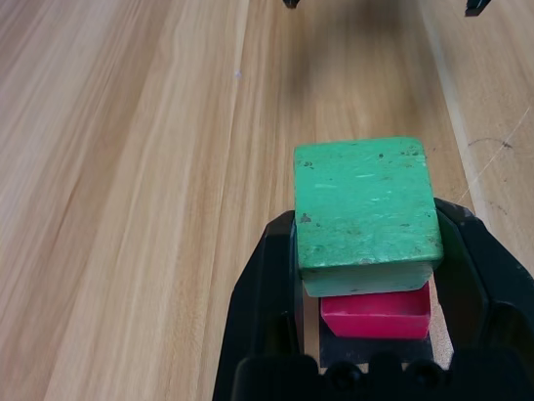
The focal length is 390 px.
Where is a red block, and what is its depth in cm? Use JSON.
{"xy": [389, 314], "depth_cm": 13.8}
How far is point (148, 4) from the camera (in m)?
0.352
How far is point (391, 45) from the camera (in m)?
0.269
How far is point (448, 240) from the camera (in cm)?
10.3
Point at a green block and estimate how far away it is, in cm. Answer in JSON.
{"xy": [365, 210], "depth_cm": 10.9}
